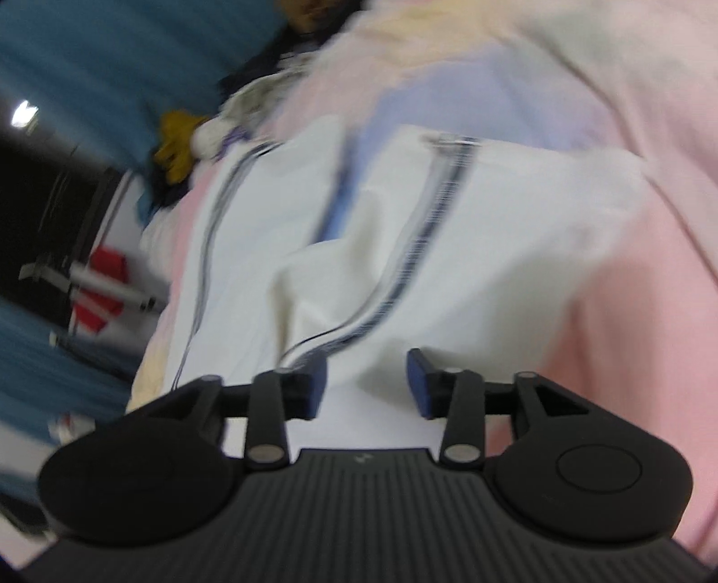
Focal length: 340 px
From the lens, pixel 193,43 is about 107.6 cm away.
From where the picture was taken, pixel 529,148 is about 21.8 cm away.
Comparing how far pixel 109,214 and pixel 612,152 are from the camera, the farther is pixel 109,214.
